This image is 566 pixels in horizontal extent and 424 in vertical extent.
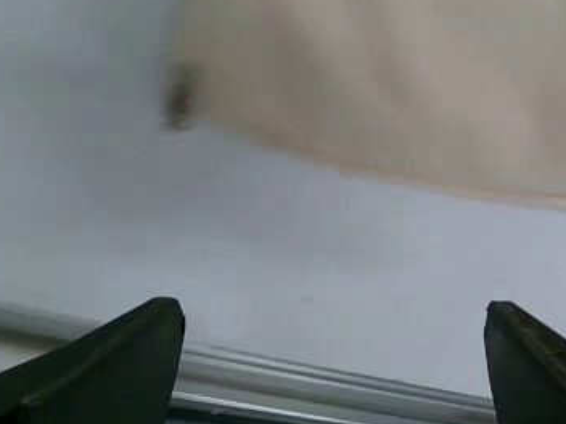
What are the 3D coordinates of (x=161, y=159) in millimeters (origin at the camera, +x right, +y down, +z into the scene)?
(-49, -21, 265)

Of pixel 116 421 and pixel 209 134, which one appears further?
pixel 209 134

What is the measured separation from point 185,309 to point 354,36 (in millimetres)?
159

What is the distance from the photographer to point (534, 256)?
30.1 cm

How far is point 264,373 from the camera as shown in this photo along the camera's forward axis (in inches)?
13.78

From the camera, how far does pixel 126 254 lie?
29.5 cm

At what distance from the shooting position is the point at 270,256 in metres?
0.30

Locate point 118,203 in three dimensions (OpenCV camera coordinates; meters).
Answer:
(-0.069, -0.003, 0.278)

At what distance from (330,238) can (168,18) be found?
4.67 inches

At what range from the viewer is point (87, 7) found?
22.8 cm

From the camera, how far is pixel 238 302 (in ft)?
1.03

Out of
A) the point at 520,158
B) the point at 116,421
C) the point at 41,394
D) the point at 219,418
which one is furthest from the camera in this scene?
the point at 219,418

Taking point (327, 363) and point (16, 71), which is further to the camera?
point (327, 363)

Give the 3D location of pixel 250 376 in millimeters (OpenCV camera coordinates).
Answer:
(-18, 92, 351)

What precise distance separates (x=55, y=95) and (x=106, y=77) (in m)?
0.02

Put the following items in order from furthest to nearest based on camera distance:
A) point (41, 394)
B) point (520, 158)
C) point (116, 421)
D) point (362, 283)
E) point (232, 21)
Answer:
point (362, 283), point (520, 158), point (232, 21), point (116, 421), point (41, 394)

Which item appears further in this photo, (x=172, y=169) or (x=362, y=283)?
(x=362, y=283)

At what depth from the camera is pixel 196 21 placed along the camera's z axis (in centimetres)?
23.1

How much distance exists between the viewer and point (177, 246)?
293 mm

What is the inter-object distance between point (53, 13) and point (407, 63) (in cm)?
12.7

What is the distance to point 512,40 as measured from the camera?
0.769 feet

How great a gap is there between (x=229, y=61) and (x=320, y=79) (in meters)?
0.04

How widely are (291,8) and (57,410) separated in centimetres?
17.2
